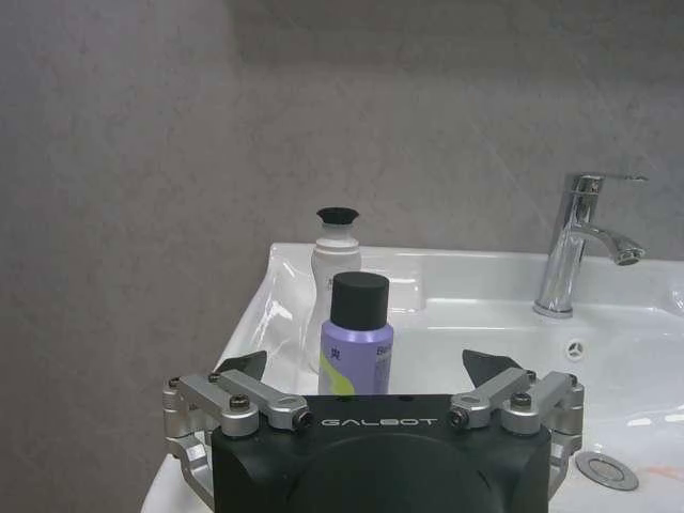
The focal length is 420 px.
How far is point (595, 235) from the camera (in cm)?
48.4
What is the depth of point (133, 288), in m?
0.61
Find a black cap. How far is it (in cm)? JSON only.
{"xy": [331, 214], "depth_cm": 34.9}
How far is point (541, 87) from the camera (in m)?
0.57
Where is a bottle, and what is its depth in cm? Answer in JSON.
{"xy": [336, 253], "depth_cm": 34.6}
